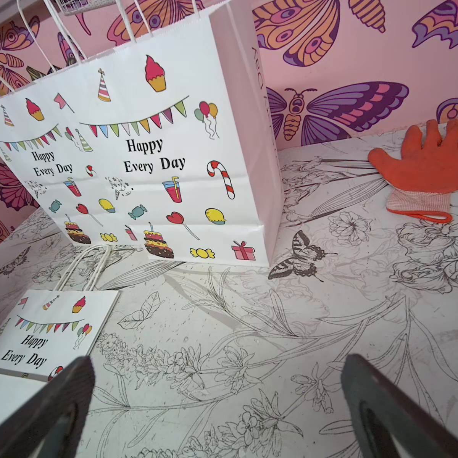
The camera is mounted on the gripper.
**What lateral correction lines the TCP up with the paper bag at [46, 329]? Tell me briefly.**
Estimate: 26.1 cm left.

